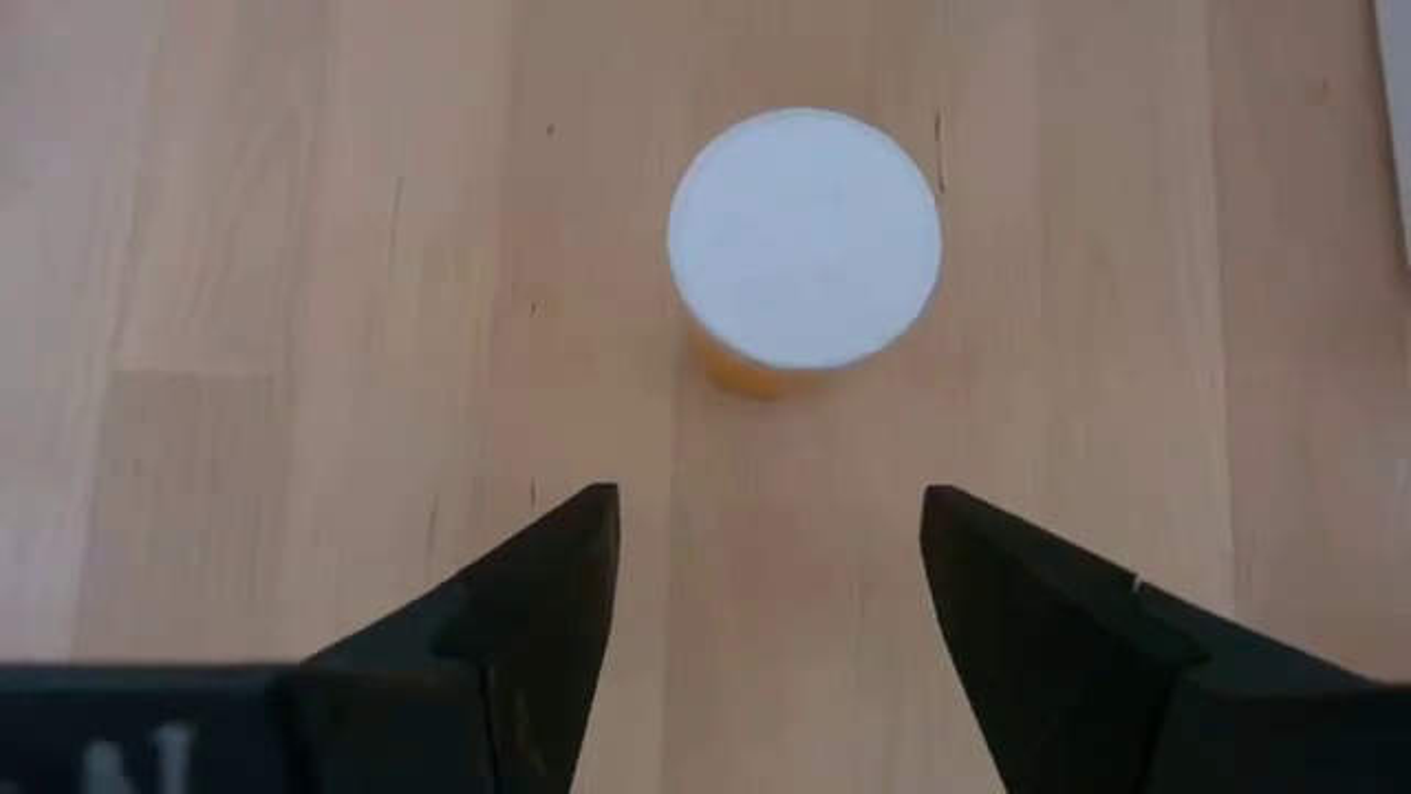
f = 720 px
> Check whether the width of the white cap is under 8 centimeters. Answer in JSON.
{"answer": true}
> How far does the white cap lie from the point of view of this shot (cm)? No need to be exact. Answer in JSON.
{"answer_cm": 12}
